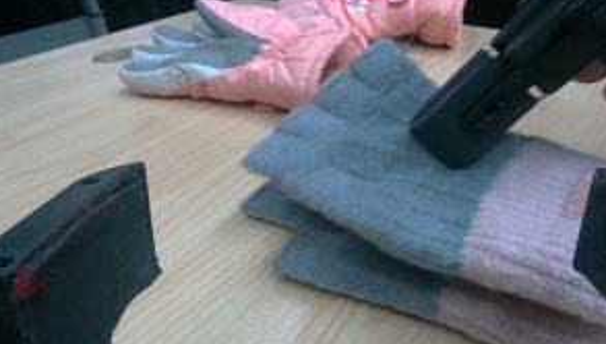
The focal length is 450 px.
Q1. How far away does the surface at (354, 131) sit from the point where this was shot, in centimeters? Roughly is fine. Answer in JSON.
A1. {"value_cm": 19}

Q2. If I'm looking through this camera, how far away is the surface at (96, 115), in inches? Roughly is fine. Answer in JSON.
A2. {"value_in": 13}

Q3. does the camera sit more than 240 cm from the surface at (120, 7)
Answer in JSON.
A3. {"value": false}

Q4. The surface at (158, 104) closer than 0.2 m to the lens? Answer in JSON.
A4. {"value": false}

